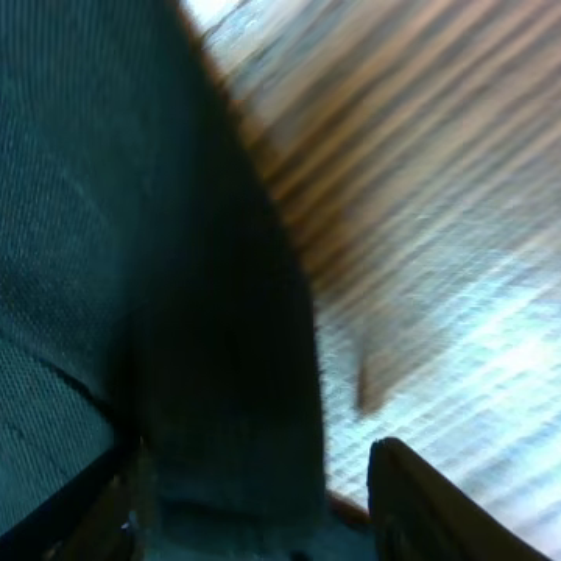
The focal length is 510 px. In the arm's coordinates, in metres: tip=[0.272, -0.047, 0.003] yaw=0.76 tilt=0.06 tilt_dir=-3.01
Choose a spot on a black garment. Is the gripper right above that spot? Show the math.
Black garment: pixel (36, 287)
Where the gripper would land: (259, 435)
Gap right in the image ≈ -0.042 m
Gap up in the image ≈ 0.030 m
Image right, in the arm's axes = (cos(yaw), sin(yaw)) = (cos(0.76), sin(0.76)) = (0.725, 0.689)
Image up, in the arm's axes = (-sin(yaw), cos(yaw)) = (-0.689, 0.725)
Move = gap right × image right + gap up × image up = -0.042 × (0.725, 0.689) + 0.030 × (-0.689, 0.725) = (-0.051, -0.007) m
New position = tip + move = (0.272, -0.047) + (-0.051, -0.007) = (0.221, -0.054) m
Length of the move = √((-0.051)² + (-0.007)²) = 0.051 m
Lined up (within 0.02 m)? 0.051 ≥ 0.02, so no
